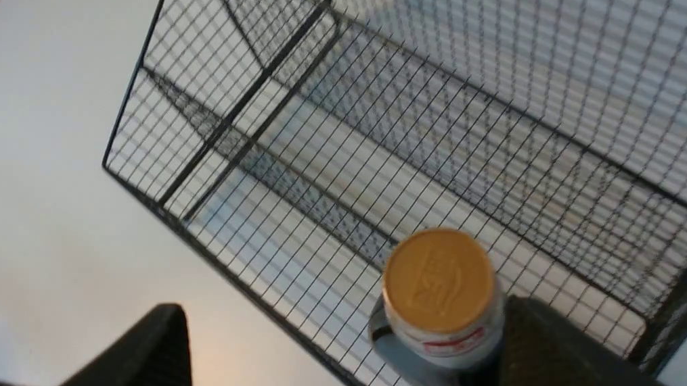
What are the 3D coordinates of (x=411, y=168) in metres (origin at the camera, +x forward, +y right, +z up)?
(0.519, 0.057, 0.021)

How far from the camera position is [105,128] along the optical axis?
620 mm

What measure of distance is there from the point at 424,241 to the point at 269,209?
1.201ft

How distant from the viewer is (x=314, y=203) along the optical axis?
51.0 cm

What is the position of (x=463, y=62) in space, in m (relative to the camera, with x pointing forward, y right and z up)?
(0.542, 0.105, 0.115)

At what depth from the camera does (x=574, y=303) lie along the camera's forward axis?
44.7 cm

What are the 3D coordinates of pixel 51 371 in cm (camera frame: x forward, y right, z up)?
(53.1, -25.4, -15.6)

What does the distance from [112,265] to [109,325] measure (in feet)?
0.181

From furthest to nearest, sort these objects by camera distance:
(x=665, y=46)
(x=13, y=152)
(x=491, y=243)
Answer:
(x=13, y=152) > (x=491, y=243) > (x=665, y=46)

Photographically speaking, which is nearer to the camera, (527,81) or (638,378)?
(638,378)

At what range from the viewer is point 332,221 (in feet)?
1.689

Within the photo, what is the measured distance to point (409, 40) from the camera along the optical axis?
57.0cm

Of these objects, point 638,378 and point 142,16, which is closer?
point 638,378

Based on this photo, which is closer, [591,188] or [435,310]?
[435,310]

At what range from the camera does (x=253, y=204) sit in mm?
548

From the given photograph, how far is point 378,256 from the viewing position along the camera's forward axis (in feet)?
1.629

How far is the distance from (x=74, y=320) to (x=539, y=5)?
18.63 inches

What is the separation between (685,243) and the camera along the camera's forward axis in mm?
447

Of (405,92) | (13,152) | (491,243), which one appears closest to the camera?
(491,243)

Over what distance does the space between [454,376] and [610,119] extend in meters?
0.339

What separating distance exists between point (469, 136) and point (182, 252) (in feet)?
0.886

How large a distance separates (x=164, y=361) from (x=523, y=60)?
0.479 m

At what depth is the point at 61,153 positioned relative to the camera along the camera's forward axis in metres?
0.622
